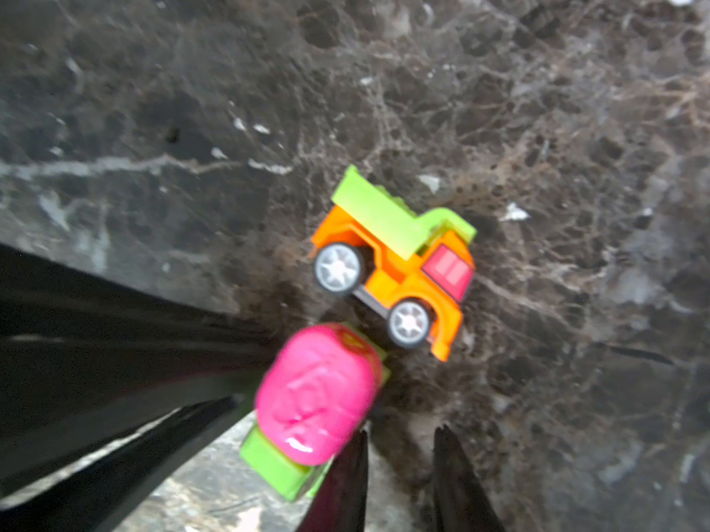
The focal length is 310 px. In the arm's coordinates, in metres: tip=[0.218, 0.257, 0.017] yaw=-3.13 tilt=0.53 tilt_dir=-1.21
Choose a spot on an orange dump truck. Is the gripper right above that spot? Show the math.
Orange dump truck: pixel (419, 270)
Where the gripper would land: (402, 427)
Offset right in the picture ≈ 0.010 m
Offset up in the picture ≈ 0.049 m
Picture right, in the arm's axes = (cos(yaw), sin(yaw)) = (cos(-3.13), sin(-3.13)) = (-1.000, -0.012)
Picture up, in the arm's axes = (-sin(yaw), cos(yaw)) = (0.012, -1.000)
Move = offset right * picture right + offset up * picture up = 0.010 * (-1.000, -0.012) + 0.049 * (0.012, -1.000) = (-0.009, -0.049) m
New position = tip + move = (0.218, 0.257) + (-0.009, -0.049) = (0.209, 0.208) m
Length of the move = sqrt((-0.009)^2 + (-0.049)^2) = 0.050 m
Lined up (within 0.02 m)? 0.050 >= 0.02, so no
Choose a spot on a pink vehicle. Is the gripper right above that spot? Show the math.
Pink vehicle: pixel (328, 374)
Where the gripper would land: (402, 427)
Offset right in the picture ≈ -0.011 m
Offset up in the picture ≈ 0.025 m
Picture right, in the arm's axes = (cos(yaw), sin(yaw)) = (cos(-3.13), sin(-3.13)) = (-1.000, -0.012)
Picture up, in the arm's axes = (-sin(yaw), cos(yaw)) = (0.012, -1.000)
Move = offset right * picture right + offset up * picture up = -0.011 * (-1.000, -0.012) + 0.025 * (0.012, -1.000) = (0.011, -0.025) m
New position = tip + move = (0.218, 0.257) + (0.011, -0.025) = (0.229, 0.232) m
Length of the move = sqrt(0.011^2 + (-0.025)^2) = 0.027 m
Lined up (within 0.02 m)? 0.027 >= 0.02, so no
